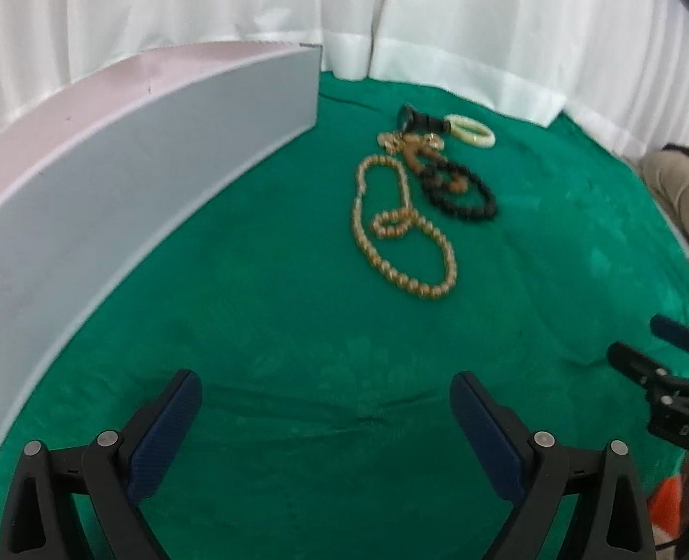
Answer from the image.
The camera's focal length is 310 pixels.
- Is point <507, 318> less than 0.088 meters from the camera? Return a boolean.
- False
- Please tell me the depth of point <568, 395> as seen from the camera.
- Point <568, 395> has a depth from the camera of 138 millimeters.
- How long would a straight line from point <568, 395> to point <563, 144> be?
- As the crow flies, point <568, 395> to point <563, 144> is 534 millimeters.
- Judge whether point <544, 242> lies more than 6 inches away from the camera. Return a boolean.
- True
